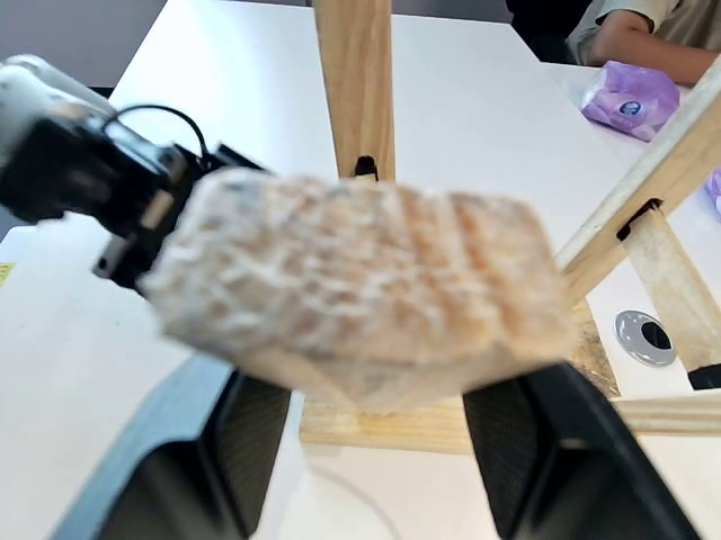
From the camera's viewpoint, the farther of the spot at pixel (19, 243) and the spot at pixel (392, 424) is the spot at pixel (19, 243).
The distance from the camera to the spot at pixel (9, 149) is 15.6 cm.
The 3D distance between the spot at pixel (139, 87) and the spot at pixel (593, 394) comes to 58.6 cm.
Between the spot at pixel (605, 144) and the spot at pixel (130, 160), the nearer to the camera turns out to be the spot at pixel (130, 160).
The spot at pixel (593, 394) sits 6.2 cm from the camera.
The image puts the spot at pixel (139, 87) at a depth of 44.8 cm.
